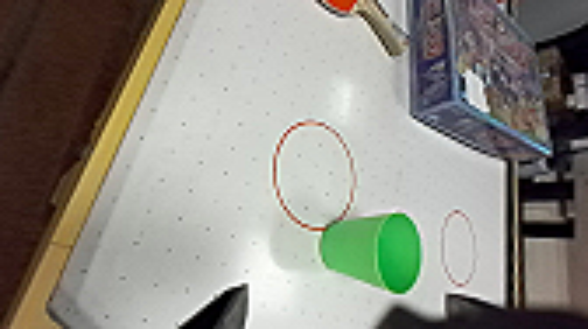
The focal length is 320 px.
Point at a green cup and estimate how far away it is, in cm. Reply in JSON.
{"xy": [369, 246], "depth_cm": 28.9}
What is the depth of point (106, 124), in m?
0.226
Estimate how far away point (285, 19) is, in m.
0.370
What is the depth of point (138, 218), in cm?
24.7
